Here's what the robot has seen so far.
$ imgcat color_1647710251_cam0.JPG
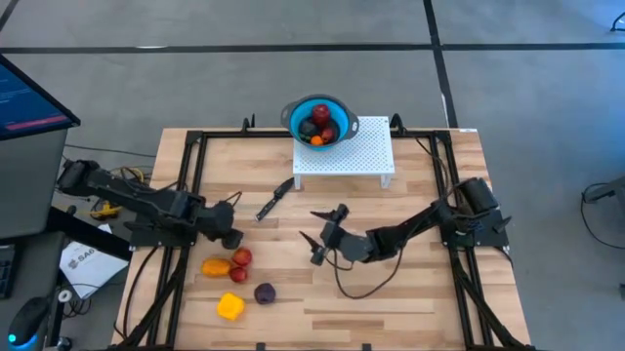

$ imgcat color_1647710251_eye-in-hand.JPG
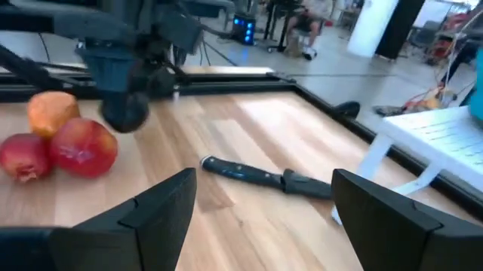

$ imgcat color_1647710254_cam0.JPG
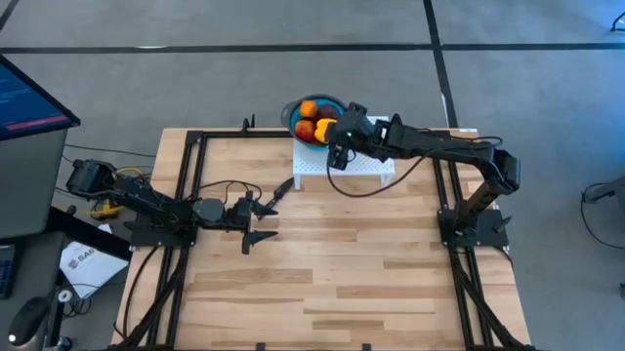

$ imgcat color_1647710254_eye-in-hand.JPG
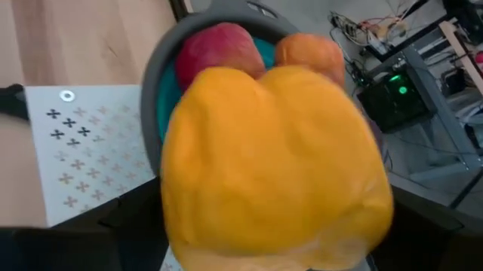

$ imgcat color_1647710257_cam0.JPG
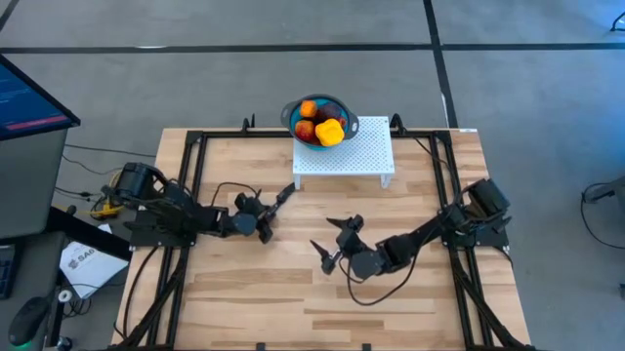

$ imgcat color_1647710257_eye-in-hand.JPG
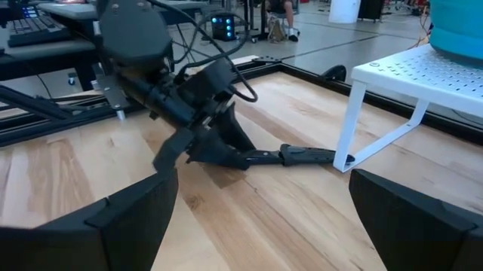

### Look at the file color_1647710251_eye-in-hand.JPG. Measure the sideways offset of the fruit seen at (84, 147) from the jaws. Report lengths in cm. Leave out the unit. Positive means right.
-17.4

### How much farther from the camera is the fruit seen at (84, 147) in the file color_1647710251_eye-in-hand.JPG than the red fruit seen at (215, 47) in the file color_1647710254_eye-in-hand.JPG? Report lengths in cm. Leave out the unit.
11.4

